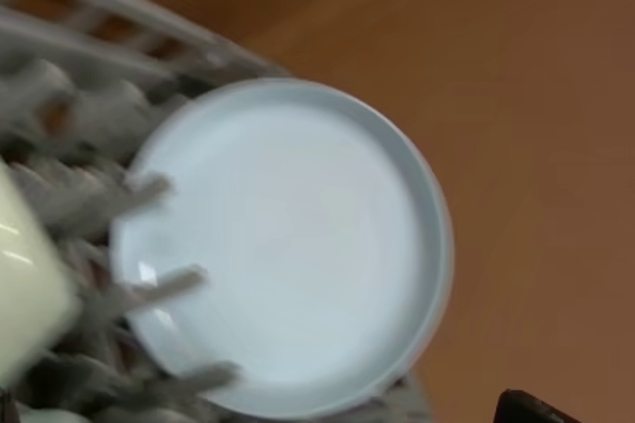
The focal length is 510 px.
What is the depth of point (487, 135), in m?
0.44
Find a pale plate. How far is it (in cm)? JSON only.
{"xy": [305, 211], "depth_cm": 29.8}
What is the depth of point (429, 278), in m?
0.27
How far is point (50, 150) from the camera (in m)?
0.29
